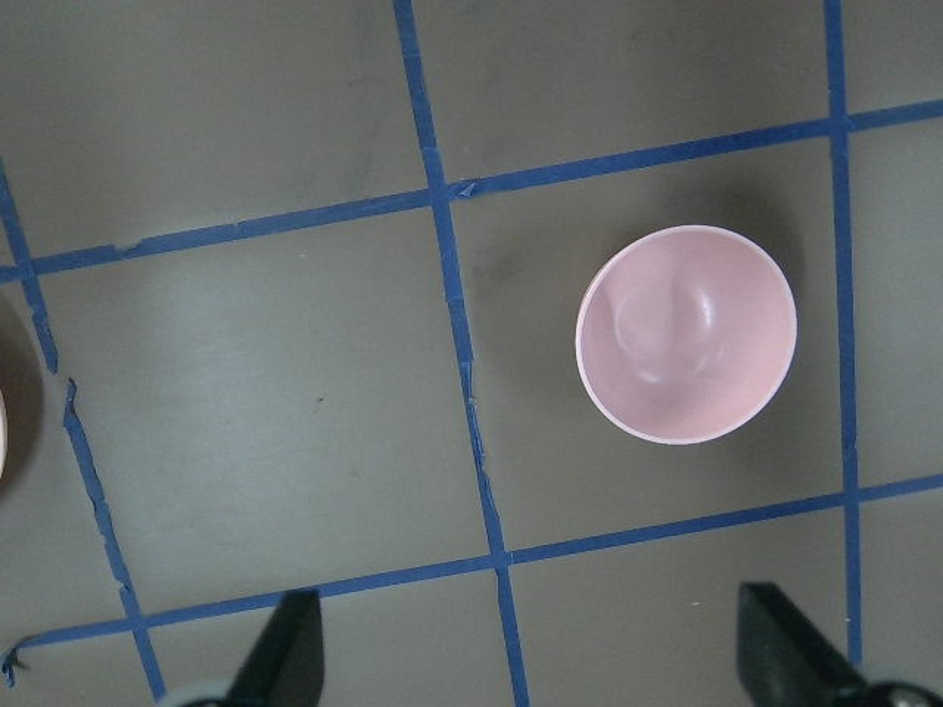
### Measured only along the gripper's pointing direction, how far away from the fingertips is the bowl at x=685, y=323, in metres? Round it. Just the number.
0.26

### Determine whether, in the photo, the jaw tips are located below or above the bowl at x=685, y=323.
Below.

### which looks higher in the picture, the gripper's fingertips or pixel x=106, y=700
The gripper's fingertips.

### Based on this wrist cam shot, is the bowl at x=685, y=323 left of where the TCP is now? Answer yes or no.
No.

